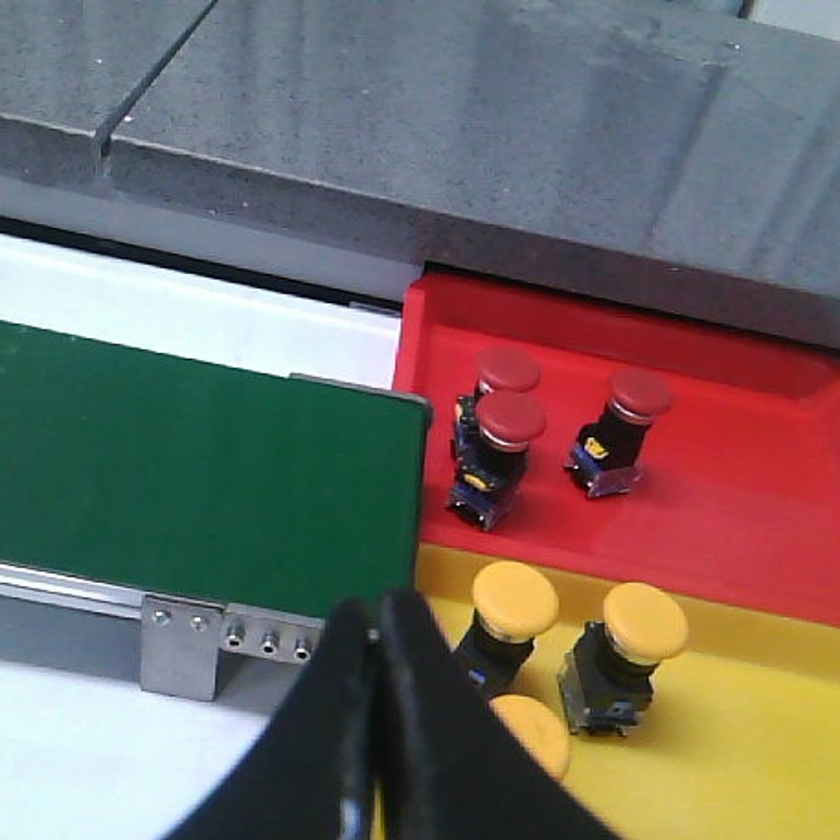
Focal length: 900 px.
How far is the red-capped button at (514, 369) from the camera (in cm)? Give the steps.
True size ≈ 3.6 cm
Endpoints: (478, 365), (540, 372)
Size in pixels = √((540 − 478)² + (372 − 365)²) = 62 px
Distance = focal length × true size ÷ size in pixels = 900 × 3.6 ÷ 62 = 52.3 cm
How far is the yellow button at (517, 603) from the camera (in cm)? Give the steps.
True size ≈ 3.6 cm
Endpoints: (495, 564), (536, 635)
Size in pixels = √((536 − 495)² + (635 − 564)²) = 82 px
Distance = focal length × true size ÷ size in pixels = 900 × 3.6 ÷ 82 = 39.5 cm
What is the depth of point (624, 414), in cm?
51.2
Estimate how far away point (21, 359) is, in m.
0.45
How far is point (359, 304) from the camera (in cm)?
66.6
